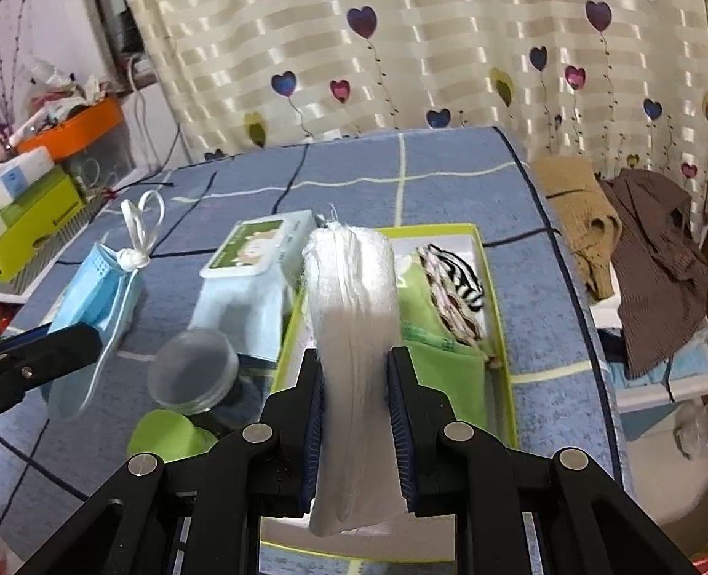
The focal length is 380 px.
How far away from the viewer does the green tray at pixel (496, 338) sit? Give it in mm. 252mm
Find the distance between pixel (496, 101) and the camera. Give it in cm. 62.4cm
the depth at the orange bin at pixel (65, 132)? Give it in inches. 23.5in
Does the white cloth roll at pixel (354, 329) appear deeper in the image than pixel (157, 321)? no
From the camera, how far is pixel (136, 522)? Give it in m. 0.048m
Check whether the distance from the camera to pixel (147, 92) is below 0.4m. no
